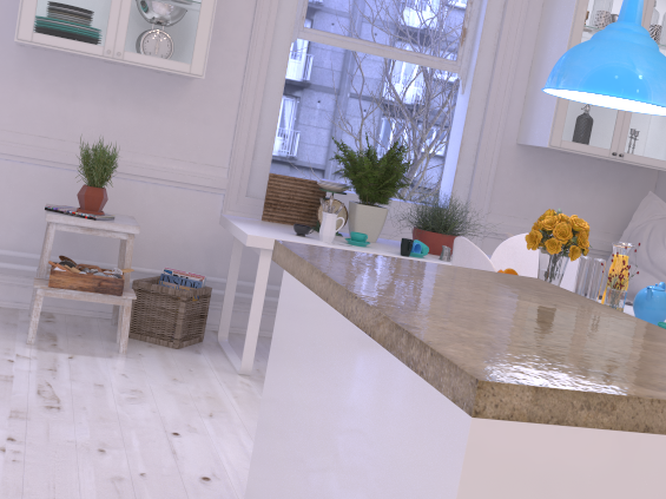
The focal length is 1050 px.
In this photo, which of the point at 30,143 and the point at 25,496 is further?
the point at 30,143

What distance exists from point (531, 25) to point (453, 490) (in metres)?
4.81

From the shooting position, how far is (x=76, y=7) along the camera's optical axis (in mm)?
4720

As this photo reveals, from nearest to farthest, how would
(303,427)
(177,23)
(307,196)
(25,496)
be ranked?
(303,427) < (25,496) < (177,23) < (307,196)

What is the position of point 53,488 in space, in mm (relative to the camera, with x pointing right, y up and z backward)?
(-762, -657, -2948)

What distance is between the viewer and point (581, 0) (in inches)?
209

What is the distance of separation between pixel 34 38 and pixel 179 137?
2.90 feet

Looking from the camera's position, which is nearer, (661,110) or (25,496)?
(25,496)

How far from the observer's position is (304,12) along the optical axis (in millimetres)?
5513

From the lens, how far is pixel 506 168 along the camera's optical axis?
578cm

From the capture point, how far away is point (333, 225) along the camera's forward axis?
4663mm

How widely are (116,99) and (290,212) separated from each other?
3.29ft

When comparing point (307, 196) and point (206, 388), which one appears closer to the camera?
point (206, 388)

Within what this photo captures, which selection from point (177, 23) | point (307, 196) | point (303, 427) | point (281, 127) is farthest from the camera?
point (281, 127)

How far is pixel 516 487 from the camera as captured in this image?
1.23 meters

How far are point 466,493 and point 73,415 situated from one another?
264 centimetres

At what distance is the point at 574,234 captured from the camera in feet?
12.5

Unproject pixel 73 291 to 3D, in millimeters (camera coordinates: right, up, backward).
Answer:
(-1084, -179, -4520)

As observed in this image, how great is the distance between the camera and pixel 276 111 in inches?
214

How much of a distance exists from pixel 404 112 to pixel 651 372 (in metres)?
6.07

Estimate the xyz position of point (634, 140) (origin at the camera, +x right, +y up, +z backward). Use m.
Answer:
(1.62, 0.59, -5.52)

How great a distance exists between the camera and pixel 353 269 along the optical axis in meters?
2.03

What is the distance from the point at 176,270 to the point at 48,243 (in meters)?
0.67
